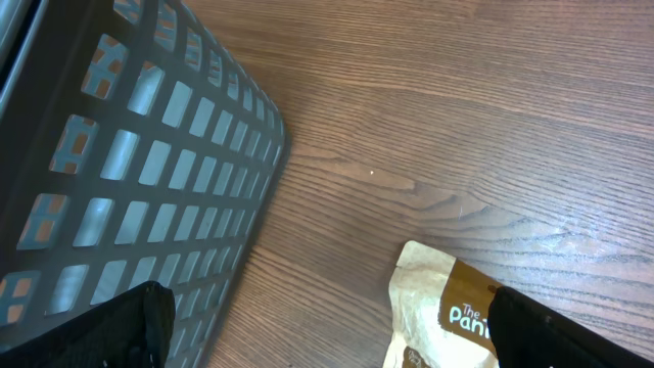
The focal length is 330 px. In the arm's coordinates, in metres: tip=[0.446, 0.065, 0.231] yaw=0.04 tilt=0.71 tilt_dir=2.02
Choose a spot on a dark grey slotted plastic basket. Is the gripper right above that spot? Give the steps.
Dark grey slotted plastic basket: at (146, 141)
Where the gripper would land: (402, 265)
Gap right in the image ≈ -0.113 m
Gap up in the image ≈ 0.069 m
Image right, in the arm's axes = (cos(yaw), sin(yaw)) = (cos(0.04), sin(0.04)) = (0.999, 0.040)
Image up, in the arm's axes = (-sin(yaw), cos(yaw)) = (-0.040, 0.999)
Move = gap right · image right + gap up · image up = -0.113 · (0.999, 0.040) + 0.069 · (-0.040, 0.999) = (-0.116, 0.064) m
Target = tip + move = (0.446, 0.065) + (-0.116, 0.064) = (0.330, 0.129) m
Distance to move = √((-0.116)² + 0.064²) = 0.132 m
Lined up (within 0.02 m)? 0.132 ≥ 0.02, so no
